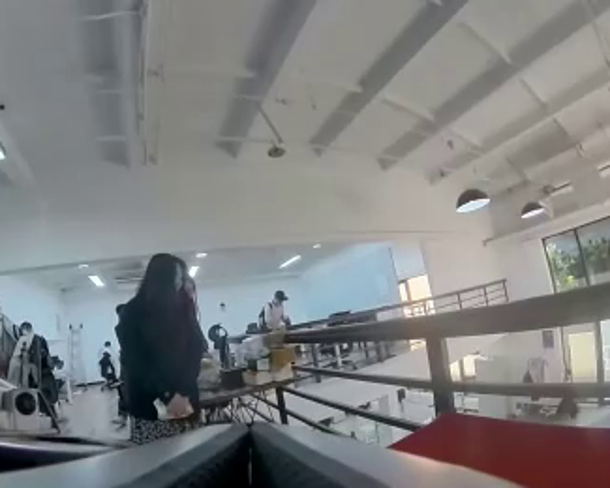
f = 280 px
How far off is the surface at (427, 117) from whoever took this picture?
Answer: 4579 mm
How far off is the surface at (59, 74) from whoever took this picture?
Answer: 1913 mm
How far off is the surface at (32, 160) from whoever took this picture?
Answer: 2638 mm
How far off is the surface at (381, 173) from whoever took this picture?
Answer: 5745 mm
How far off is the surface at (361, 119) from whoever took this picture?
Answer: 4406 mm
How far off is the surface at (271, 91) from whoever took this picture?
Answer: 3165 mm
